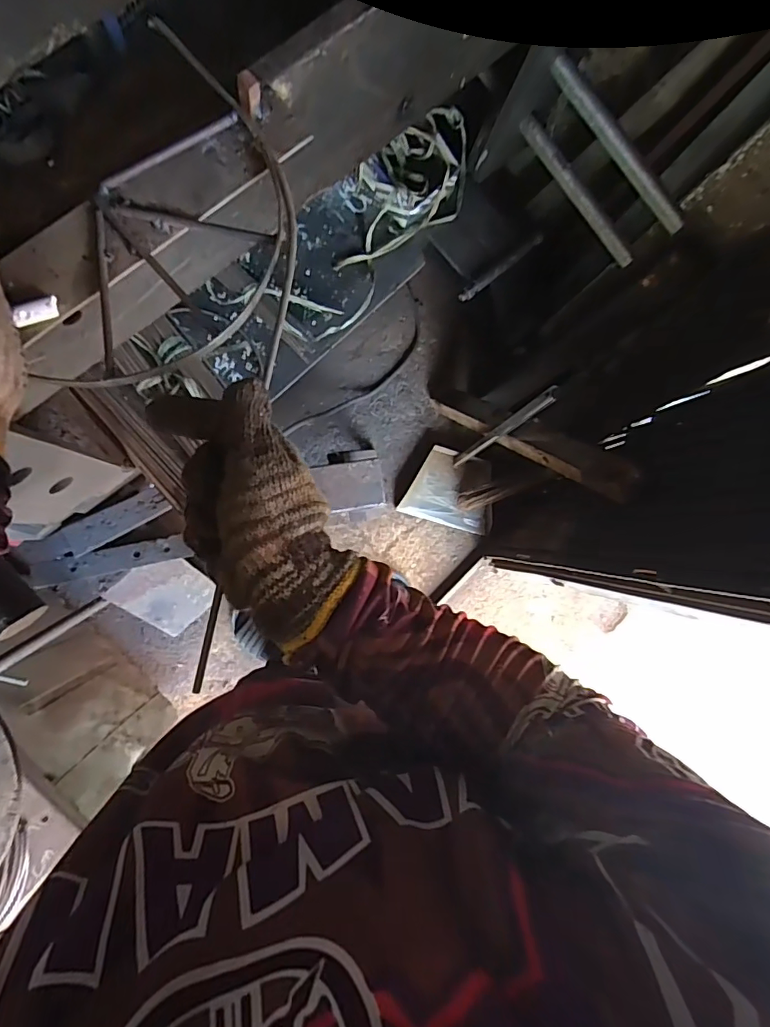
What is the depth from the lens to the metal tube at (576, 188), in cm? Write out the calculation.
Edges: (524, 120), (627, 265)
Real size across the line of sight ~ 25.8 cm
Size in pixels = sqrt((627 - 524)**2 + (265 - 120)**2) = 178 px
Focal length ~ 510 px
Depth = focal length * real size / size in pixels = 510 * 25.8 / 178 = 73.9 cm
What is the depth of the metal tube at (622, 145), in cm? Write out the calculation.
Edges: (554, 59), (680, 229)
Real size across the line of sight ~ 26.8 cm
Size in pixels = sqrt((680 - 554)**2 + (229 - 59)**2) = 212 px
Depth = focal length * real size / size in pixels = 510 * 26.8 / 212 = 64.5 cm
